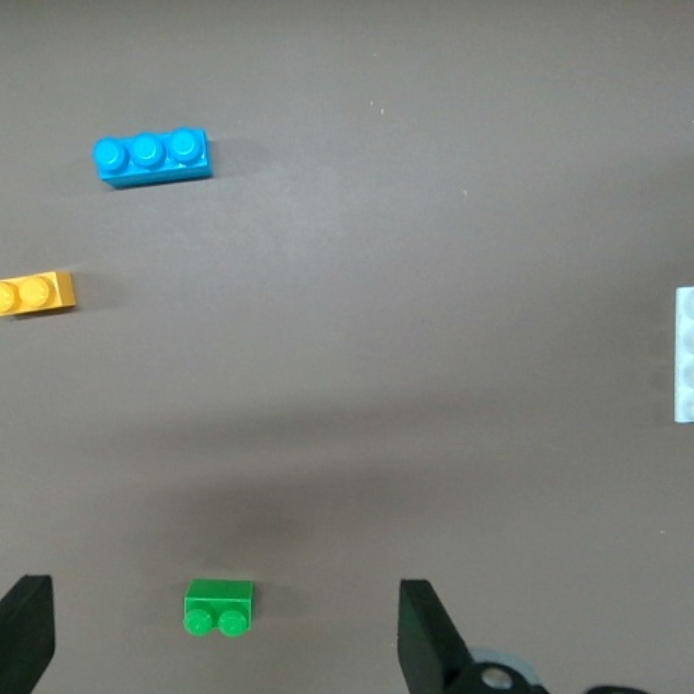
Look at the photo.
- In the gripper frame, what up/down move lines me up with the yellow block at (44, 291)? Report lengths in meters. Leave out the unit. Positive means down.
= -0.099
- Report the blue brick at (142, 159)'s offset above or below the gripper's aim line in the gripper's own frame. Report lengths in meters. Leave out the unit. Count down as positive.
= -0.206
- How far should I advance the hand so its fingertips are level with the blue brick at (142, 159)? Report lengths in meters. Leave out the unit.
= 0.335
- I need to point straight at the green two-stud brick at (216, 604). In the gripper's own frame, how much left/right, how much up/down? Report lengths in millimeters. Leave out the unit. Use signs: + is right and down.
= (-36, 188)
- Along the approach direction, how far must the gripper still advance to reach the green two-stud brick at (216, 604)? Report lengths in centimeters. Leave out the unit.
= 36.2
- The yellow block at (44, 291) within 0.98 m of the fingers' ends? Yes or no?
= yes
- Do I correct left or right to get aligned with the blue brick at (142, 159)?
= left
